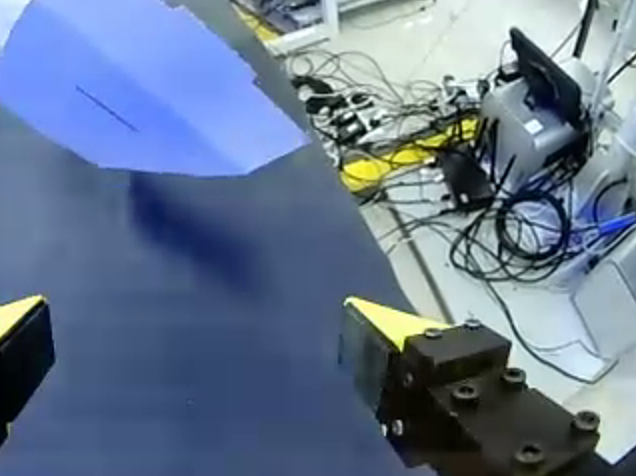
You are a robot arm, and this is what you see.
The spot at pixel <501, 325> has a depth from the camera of 0.966m.
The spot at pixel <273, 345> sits 0.307m from the camera.
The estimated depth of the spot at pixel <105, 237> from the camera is 0.356m.
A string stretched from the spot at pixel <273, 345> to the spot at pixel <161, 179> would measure 0.200m.
